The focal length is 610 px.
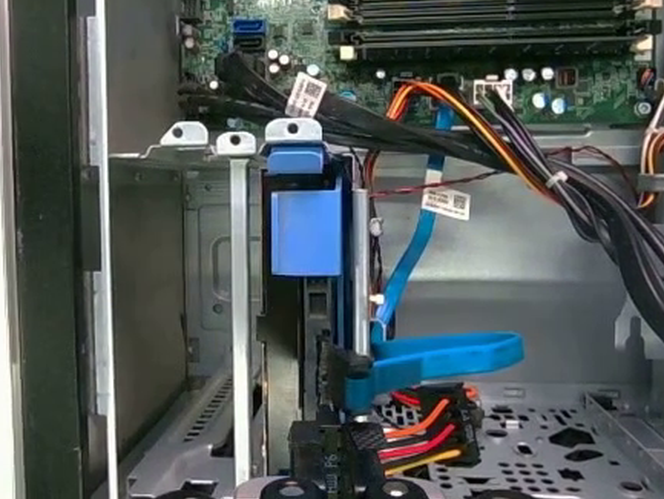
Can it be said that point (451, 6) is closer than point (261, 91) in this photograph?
No

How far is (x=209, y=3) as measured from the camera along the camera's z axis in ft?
1.05

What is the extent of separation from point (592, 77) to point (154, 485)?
279 millimetres

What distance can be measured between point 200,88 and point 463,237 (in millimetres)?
166

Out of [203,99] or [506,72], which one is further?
[506,72]

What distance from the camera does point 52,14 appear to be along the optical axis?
169 mm

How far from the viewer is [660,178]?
0.29m

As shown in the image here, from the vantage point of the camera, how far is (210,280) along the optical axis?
350 millimetres

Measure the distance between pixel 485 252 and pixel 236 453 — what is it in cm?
19.7

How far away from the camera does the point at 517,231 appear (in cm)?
34.4

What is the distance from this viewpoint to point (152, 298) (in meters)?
0.28

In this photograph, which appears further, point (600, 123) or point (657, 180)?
point (600, 123)

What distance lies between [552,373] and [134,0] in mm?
290

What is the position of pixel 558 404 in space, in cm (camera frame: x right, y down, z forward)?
(12.4, 8.4, 34.4)

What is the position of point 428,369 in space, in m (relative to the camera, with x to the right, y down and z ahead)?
(0.032, 0.040, 0.210)

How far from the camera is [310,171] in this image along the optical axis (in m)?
0.18

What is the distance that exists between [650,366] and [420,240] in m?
0.16

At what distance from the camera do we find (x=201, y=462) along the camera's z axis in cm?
22.9

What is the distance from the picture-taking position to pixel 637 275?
23.0 centimetres

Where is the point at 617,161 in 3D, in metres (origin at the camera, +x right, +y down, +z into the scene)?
(0.150, -0.046, 0.327)

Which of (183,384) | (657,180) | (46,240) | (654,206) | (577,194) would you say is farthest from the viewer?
(183,384)

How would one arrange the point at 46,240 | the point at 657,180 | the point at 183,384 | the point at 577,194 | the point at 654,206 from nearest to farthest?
1. the point at 46,240
2. the point at 577,194
3. the point at 657,180
4. the point at 654,206
5. the point at 183,384

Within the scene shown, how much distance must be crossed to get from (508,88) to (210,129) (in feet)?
0.52
